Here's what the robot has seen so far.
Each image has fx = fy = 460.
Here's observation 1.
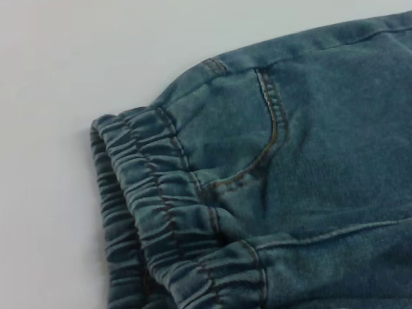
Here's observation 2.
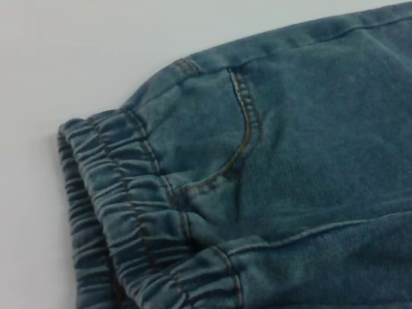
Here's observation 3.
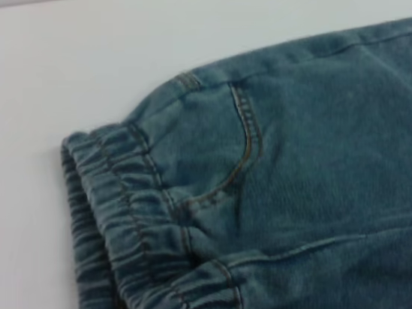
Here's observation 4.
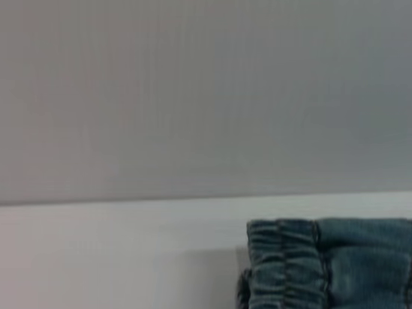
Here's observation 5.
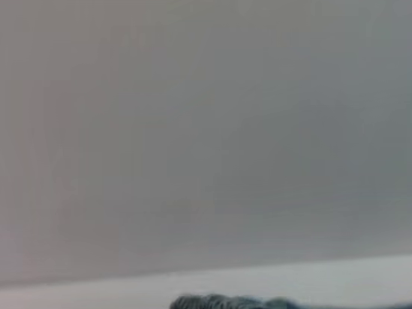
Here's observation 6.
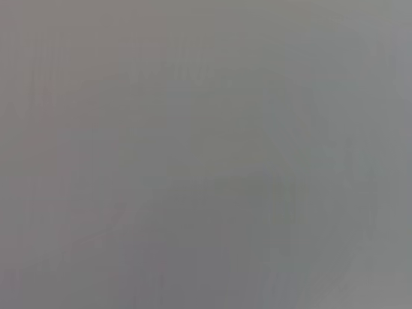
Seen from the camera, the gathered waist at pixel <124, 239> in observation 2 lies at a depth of 24.3 cm.
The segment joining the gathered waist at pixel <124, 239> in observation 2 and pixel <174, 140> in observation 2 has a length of 7.6 cm.
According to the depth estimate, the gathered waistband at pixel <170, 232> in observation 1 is 24.8 cm from the camera.
